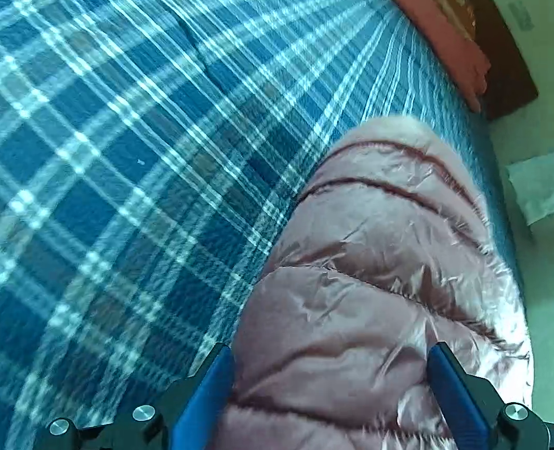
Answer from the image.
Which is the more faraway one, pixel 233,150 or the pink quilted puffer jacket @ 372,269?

Pixel 233,150.

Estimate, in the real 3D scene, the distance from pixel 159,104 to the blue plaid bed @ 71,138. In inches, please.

Approximately 2.0 inches.

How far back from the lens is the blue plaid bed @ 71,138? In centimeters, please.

Approximately 11.3 centimeters.

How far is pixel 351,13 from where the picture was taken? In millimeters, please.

Approximately 415 millimeters.

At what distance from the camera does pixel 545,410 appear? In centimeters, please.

Approximately 51.7 centimeters.

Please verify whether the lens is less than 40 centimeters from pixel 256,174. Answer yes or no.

Yes.

